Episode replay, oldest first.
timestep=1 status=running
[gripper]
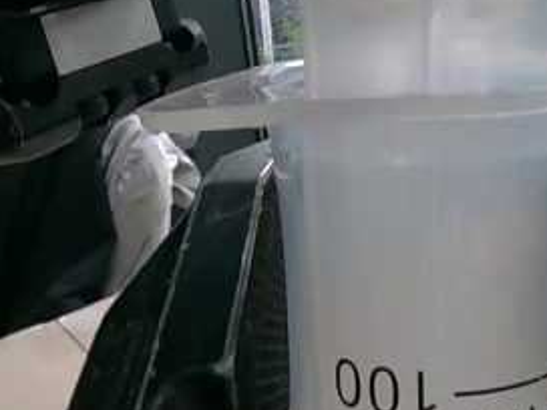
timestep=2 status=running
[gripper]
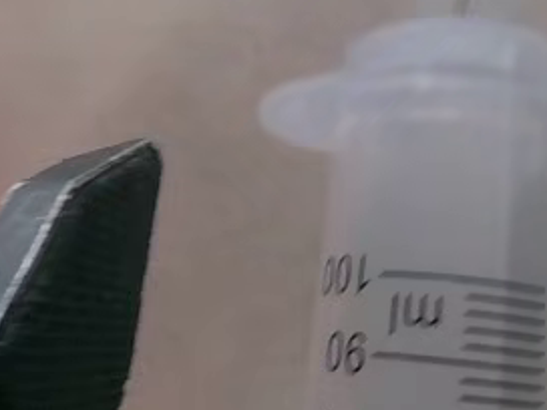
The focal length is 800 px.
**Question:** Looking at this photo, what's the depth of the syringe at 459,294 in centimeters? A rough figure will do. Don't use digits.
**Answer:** eleven centimetres

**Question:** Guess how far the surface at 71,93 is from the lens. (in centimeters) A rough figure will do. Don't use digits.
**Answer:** sixteen centimetres

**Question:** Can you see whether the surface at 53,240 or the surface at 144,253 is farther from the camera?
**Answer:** the surface at 144,253

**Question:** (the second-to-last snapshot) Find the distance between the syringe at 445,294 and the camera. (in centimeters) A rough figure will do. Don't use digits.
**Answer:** eight centimetres

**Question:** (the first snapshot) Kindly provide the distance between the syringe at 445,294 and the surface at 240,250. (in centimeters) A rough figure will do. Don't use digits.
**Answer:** two centimetres

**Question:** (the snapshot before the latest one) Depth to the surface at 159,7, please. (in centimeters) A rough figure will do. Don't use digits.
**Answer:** ten centimetres

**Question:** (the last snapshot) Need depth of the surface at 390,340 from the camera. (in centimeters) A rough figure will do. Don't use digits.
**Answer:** eleven centimetres

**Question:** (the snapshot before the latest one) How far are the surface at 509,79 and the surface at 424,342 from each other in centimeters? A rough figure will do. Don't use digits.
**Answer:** three centimetres

